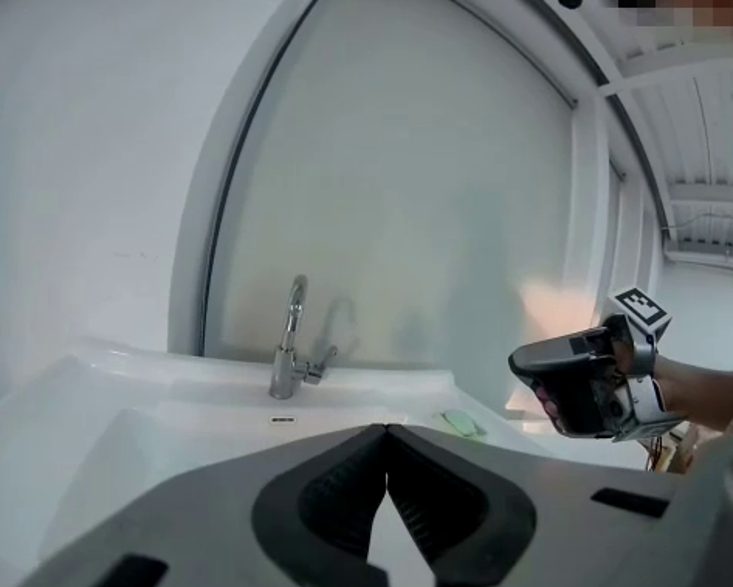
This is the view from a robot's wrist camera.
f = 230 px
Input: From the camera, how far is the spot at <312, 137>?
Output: 59.2 centimeters
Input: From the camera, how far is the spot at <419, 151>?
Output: 70.0 centimeters
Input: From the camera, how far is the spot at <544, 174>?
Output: 93.8 centimeters
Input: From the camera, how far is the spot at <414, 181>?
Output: 70.7 centimeters
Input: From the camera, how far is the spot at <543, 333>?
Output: 106.2 centimeters
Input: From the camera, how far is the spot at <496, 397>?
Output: 98.2 centimeters
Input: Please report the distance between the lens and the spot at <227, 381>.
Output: 43.6 centimeters
